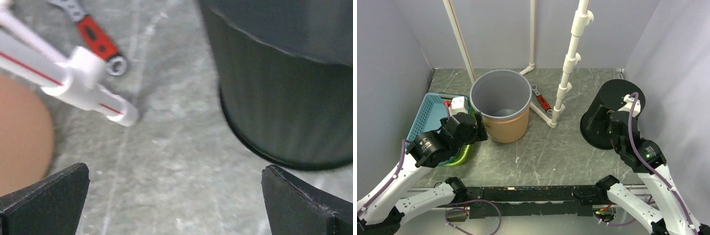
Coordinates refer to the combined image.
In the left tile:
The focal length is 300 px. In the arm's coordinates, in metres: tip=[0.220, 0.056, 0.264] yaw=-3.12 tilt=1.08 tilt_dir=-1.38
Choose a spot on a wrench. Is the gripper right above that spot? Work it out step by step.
Wrench: pixel (93, 36)
Spot straight below the gripper: (241, 182)
Gap right in the image ≈ -0.226 m
Gap up in the image ≈ 0.231 m
Image right, in the arm's axes = (cos(yaw), sin(yaw)) = (cos(-3.12), sin(-3.12)) = (-1.000, -0.022)
Image up, in the arm's axes = (-sin(yaw), cos(yaw)) = (0.022, -1.000)
Move = gap right × image right + gap up × image up = -0.226 × (-1.000, -0.022) + 0.231 × (0.022, -1.000) = (0.231, -0.226) m
Target = tip + move = (0.220, 0.056) + (0.231, -0.226) = (0.451, -0.170) m
Length of the move = √(0.231² + (-0.226)²) = 0.323 m
Lined up (within 0.02 m)? 0.323 ≥ 0.02, so no
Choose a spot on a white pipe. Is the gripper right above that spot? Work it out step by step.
White pipe: pixel (84, 71)
Spot straight below the gripper: (241, 182)
Gap right in the image ≈ -0.131 m
Gap up in the image ≈ 0.105 m
Image right, in the arm's axes = (cos(yaw), sin(yaw)) = (cos(-3.12), sin(-3.12)) = (-1.000, -0.022)
Image up, in the arm's axes = (-sin(yaw), cos(yaw)) = (0.022, -1.000)
Move = gap right × image right + gap up × image up = -0.131 × (-1.000, -0.022) + 0.105 × (0.022, -1.000) = (0.133, -0.102) m
Target = tip + move = (0.220, 0.056) + (0.133, -0.102) = (0.353, -0.046) m
Length of the move = √(0.133² + (-0.102)²) = 0.168 m
Lined up (within 0.02 m)? 0.168 ≥ 0.02, so no
